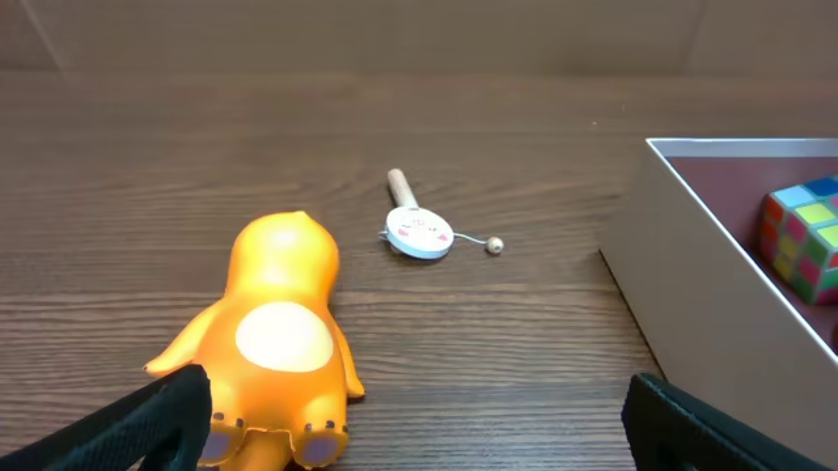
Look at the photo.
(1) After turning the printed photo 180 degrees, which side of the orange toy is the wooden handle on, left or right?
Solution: left
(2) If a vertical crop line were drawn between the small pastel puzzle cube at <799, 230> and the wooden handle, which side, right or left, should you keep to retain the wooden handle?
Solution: left
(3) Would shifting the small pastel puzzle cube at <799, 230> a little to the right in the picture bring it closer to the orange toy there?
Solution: no
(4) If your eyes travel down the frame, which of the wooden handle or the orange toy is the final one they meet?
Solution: the orange toy
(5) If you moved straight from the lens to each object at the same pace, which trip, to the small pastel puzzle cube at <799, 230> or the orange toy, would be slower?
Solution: the small pastel puzzle cube
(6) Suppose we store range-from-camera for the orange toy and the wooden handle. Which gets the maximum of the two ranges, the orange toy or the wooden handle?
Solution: the wooden handle
